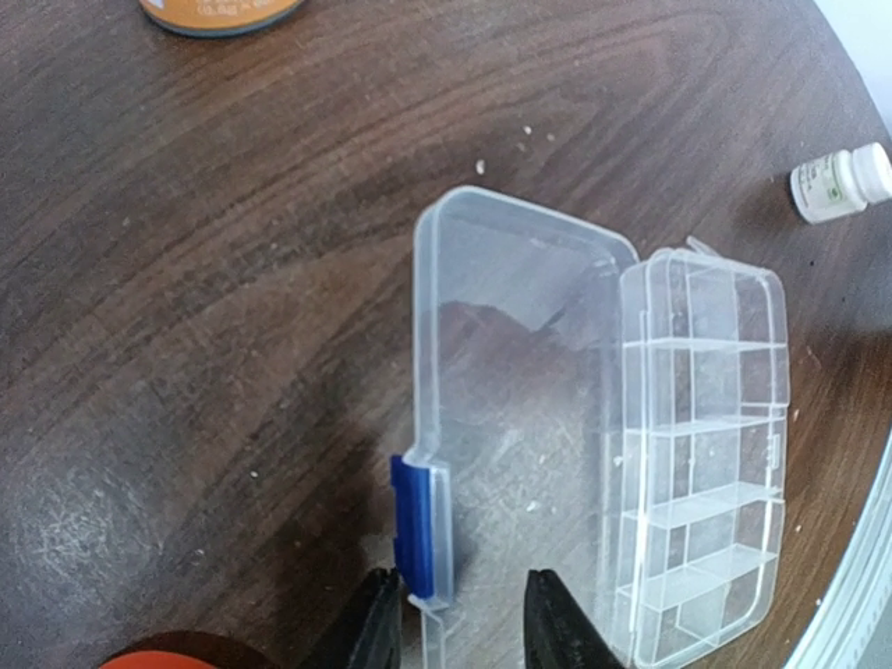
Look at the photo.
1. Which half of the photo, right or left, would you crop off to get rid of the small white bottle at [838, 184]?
right
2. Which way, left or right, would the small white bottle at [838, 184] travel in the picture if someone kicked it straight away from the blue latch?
right
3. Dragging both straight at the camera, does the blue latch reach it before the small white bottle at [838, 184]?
yes
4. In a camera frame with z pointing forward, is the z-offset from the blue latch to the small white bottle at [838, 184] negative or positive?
positive
